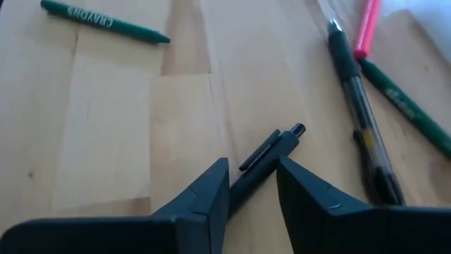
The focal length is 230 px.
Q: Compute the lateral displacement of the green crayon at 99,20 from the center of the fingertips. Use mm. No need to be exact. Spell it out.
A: Eighty-five millimetres to the left
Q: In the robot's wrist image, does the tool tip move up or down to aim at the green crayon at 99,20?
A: Up
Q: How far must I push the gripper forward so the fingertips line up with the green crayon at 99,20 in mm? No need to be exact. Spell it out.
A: Forty-seven millimetres
